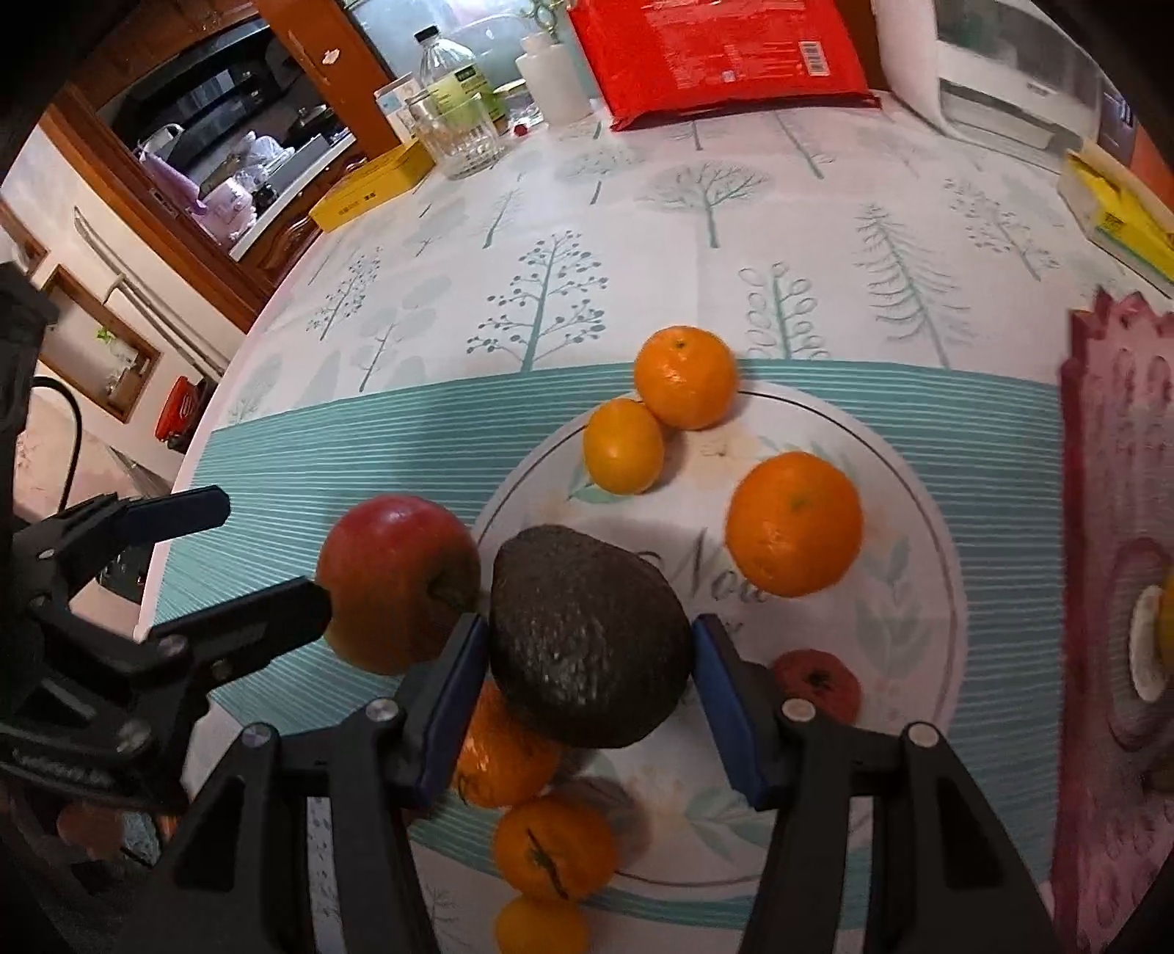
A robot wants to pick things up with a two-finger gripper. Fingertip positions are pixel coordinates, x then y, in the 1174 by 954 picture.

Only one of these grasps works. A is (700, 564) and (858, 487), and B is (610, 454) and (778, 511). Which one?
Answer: A

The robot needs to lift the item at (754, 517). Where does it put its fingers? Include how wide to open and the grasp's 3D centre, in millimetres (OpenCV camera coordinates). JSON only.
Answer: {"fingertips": [[701, 506], [879, 570]], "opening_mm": 68, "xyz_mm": [69, 11, 141]}

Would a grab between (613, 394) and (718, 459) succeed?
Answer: Yes

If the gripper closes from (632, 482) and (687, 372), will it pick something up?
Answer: No

